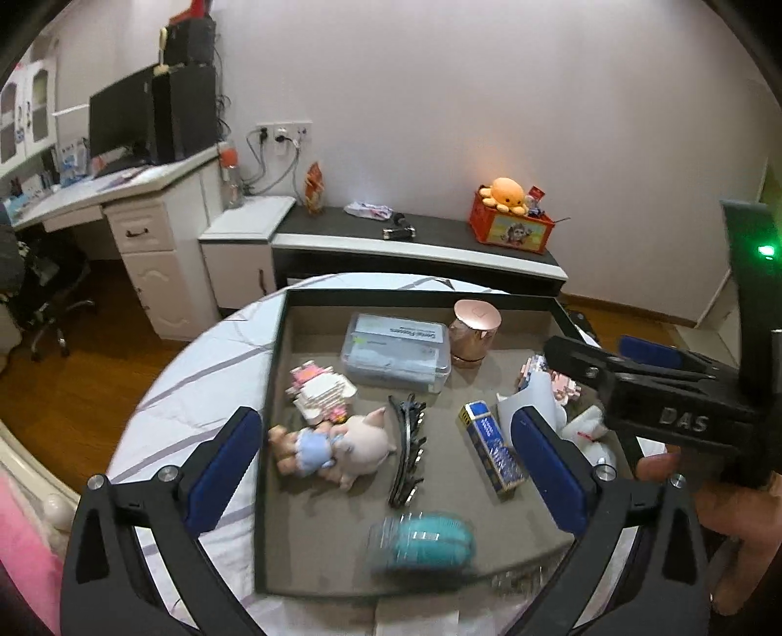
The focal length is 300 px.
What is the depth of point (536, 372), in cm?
21.0
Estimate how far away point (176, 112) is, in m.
0.656
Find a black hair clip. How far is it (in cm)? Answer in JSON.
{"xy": [408, 411], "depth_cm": 22.6}
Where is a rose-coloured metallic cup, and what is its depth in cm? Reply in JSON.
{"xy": [476, 323], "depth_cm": 25.3}
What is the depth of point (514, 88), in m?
0.873
